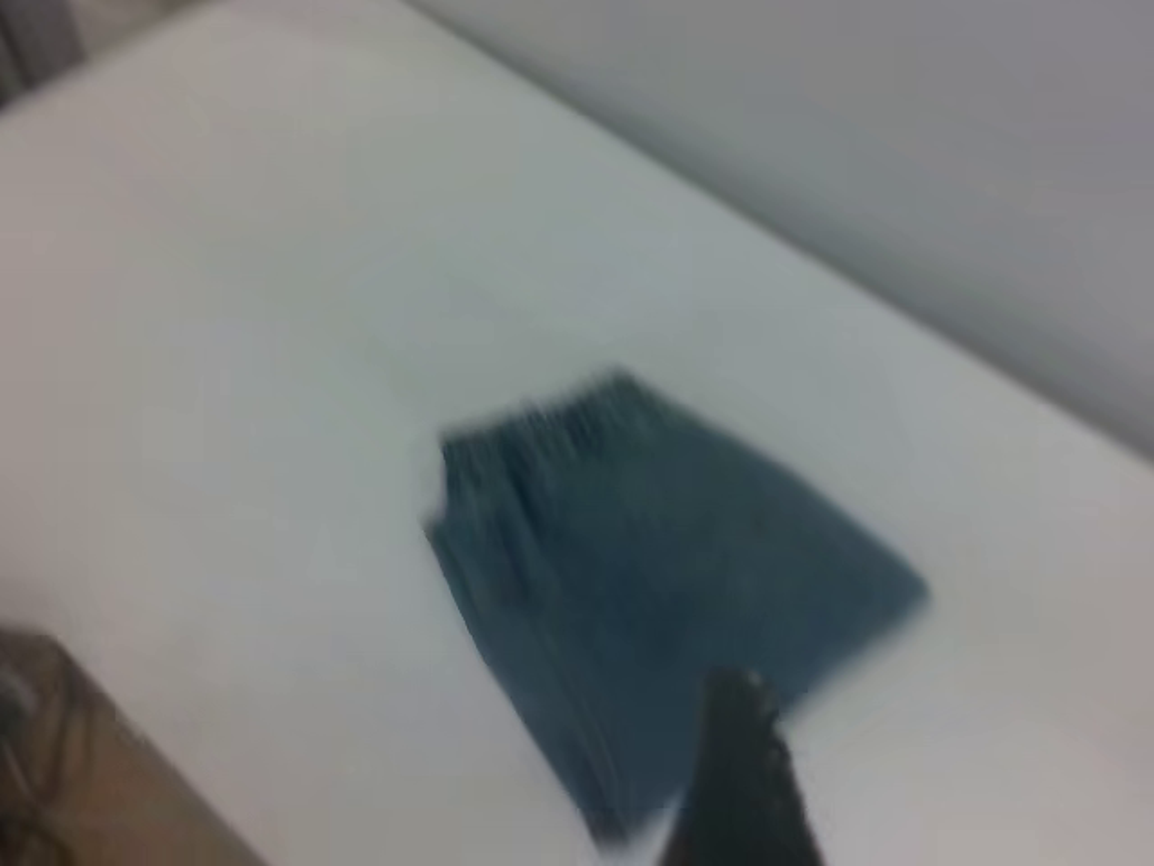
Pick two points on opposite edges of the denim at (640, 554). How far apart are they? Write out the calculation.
Real size ≈ 22.7 cm
Opposite edges: (492, 671), (763, 458)
Apparent size = sqrt((763 - 492)^2 + (671 - 458)^2) = 345 px
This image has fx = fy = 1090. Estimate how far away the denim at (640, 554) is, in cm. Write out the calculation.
Depth = focal length * real size / apparent size = 1090 * 22.7 / 345 = 71.7 cm
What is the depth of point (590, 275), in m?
0.81
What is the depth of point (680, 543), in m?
0.70
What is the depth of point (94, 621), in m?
0.67
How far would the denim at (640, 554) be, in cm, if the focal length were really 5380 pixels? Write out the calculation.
Depth = focal length * real size / apparent size = 5380 * 22.7 / 345 = 354.0 cm
